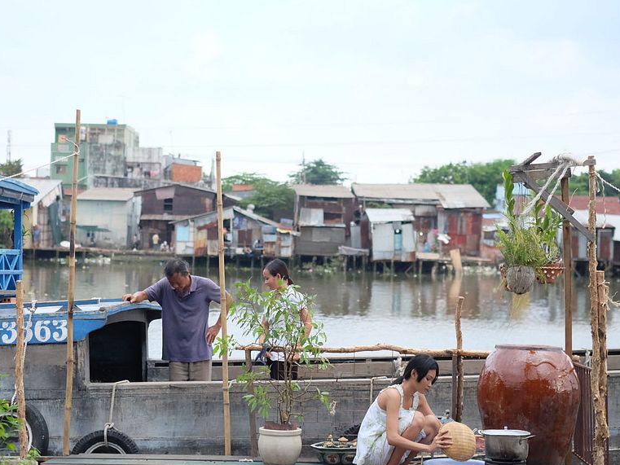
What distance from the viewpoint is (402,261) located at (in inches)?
1996

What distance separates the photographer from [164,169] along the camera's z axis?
62715 millimetres

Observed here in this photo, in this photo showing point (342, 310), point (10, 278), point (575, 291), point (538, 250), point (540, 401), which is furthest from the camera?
point (575, 291)

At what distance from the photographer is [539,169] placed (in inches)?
303

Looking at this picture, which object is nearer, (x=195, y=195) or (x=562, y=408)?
(x=562, y=408)

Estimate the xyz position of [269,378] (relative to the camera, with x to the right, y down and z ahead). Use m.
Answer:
(-0.32, 1.16, 7.16)

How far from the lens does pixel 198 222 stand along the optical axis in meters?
50.2

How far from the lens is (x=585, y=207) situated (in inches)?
1974

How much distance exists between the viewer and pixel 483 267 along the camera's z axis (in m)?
52.8

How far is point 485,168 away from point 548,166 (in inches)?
2202

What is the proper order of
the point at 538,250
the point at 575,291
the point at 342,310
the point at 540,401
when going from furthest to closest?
1. the point at 575,291
2. the point at 342,310
3. the point at 538,250
4. the point at 540,401

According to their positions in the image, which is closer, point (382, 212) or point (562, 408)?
point (562, 408)

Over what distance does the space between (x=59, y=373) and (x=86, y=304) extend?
1171mm

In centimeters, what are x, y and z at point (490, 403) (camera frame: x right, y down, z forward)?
(128, 121, 635)

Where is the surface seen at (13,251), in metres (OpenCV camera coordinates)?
(-3.24, 0.20, 9.82)

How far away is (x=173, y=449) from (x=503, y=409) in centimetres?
346

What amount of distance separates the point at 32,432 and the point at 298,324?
10.5ft

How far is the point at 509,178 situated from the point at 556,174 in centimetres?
66

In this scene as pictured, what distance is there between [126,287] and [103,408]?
99.1 ft

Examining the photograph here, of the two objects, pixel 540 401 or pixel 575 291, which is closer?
pixel 540 401

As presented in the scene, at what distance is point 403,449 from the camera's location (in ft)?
19.2

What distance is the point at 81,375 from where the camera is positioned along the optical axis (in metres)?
8.42

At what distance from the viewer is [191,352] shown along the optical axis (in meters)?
8.42
